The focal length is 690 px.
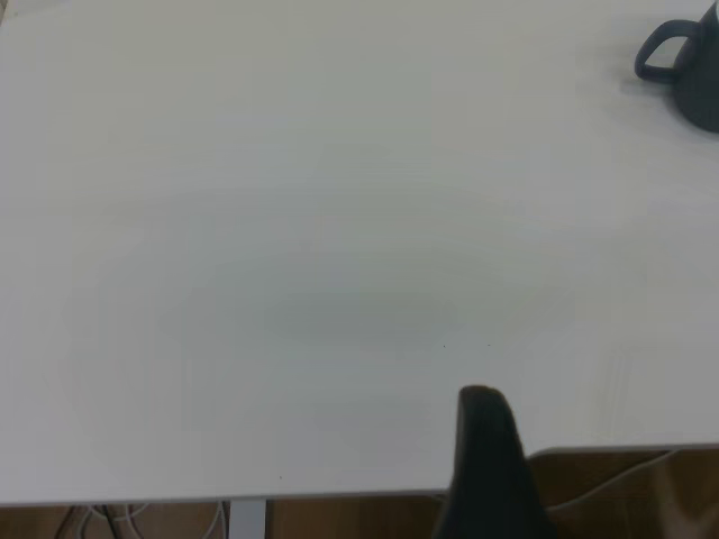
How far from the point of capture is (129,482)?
0.454 metres

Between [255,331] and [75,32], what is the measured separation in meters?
0.351

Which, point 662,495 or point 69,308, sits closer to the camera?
point 69,308

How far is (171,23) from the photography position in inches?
25.25

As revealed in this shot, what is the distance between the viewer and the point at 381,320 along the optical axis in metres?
0.505

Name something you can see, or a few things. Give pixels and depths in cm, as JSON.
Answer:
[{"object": "grey cup", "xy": [695, 67], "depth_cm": 54.5}]

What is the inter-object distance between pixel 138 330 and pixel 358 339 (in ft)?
0.526

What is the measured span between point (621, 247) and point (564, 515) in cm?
85.8

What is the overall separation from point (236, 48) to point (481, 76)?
0.726 ft

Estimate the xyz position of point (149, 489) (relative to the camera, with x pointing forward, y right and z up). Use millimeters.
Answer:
(452, -141, -138)

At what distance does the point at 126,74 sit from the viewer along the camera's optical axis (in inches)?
24.14

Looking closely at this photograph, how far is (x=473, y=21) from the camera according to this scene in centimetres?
64.0

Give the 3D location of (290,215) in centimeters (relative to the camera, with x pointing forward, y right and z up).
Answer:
(54.7, -6.1, 5.0)

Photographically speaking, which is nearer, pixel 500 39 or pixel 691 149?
pixel 691 149

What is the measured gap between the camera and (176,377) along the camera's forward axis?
0.486 meters

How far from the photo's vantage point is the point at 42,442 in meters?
0.466

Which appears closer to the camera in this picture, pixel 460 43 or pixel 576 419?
pixel 576 419

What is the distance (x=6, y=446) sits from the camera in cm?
46.5
